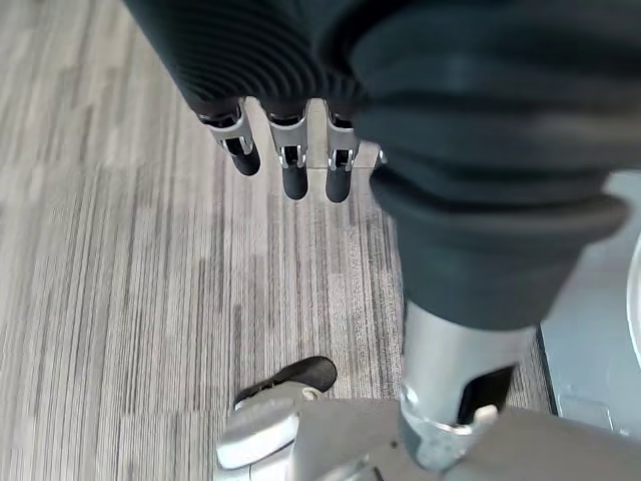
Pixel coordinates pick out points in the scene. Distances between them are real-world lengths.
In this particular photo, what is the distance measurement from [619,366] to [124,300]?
72.7cm

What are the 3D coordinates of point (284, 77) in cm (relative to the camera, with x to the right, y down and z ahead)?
(-1.0, -4.5, 7.7)

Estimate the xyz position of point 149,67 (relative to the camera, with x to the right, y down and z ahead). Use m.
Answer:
(-0.350, -0.375, 0.617)

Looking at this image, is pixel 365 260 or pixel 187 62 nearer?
pixel 187 62

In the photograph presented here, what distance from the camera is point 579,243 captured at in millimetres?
61

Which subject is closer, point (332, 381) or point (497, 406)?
point (497, 406)

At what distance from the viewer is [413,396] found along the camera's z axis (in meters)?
0.099

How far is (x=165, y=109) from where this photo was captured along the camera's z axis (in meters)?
0.602

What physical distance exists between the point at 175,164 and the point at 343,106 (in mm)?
555

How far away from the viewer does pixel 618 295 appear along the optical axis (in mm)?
386

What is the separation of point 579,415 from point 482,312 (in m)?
0.551

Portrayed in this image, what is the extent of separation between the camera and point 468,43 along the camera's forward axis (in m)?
0.047

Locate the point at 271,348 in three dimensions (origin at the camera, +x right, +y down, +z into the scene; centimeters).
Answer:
(-9.4, 15.3, 53.0)

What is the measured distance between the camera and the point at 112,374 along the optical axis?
510 millimetres

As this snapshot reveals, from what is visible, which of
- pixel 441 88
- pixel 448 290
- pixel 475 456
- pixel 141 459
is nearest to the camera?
pixel 441 88

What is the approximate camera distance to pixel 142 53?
0.623 meters

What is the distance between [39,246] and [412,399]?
689 mm

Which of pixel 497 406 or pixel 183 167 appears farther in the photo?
pixel 183 167

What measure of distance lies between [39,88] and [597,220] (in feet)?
2.868

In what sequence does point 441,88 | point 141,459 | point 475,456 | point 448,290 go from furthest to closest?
point 141,459
point 475,456
point 448,290
point 441,88

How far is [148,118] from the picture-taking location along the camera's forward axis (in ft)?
1.958

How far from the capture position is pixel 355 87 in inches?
3.14

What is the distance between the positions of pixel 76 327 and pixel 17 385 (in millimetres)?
124
